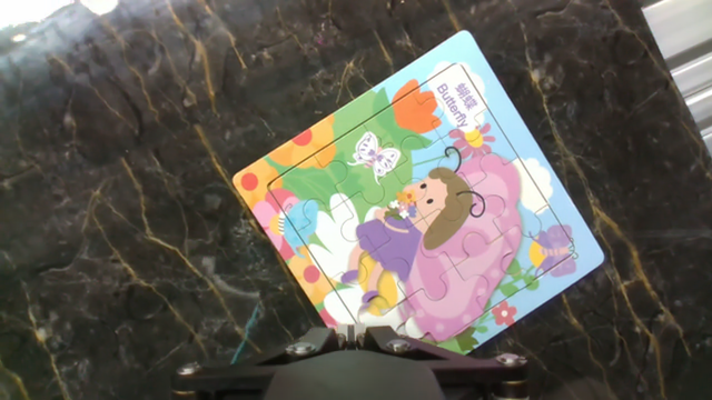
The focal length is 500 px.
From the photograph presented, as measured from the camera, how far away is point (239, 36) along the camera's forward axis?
10.23 inches

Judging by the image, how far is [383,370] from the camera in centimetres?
11.0

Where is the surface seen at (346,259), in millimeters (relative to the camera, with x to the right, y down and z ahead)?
(-7, 34, 266)

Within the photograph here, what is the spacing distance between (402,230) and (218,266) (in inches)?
3.87

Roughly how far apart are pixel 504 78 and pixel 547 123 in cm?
3.5

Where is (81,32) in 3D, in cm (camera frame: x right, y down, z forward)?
(-13.9, -8.2, 25.4)

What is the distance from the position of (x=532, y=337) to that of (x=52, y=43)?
29.4 centimetres

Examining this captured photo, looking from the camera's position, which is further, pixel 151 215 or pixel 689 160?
pixel 689 160

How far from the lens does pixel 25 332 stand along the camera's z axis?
258 mm

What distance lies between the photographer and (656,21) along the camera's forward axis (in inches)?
11.03

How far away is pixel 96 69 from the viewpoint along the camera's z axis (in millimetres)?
255

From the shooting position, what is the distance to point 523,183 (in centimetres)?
27.2

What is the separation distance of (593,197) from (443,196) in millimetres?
85

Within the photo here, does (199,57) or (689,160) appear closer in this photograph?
(199,57)

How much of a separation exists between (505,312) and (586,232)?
62 mm

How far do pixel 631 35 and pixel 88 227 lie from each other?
0.307 meters

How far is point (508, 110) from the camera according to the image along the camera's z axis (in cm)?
26.9

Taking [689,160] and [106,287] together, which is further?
[689,160]

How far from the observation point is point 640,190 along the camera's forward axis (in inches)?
11.05

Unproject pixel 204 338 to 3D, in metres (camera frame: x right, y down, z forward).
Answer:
(-0.082, 0.075, 0.265)

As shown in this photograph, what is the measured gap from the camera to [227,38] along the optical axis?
25.9cm
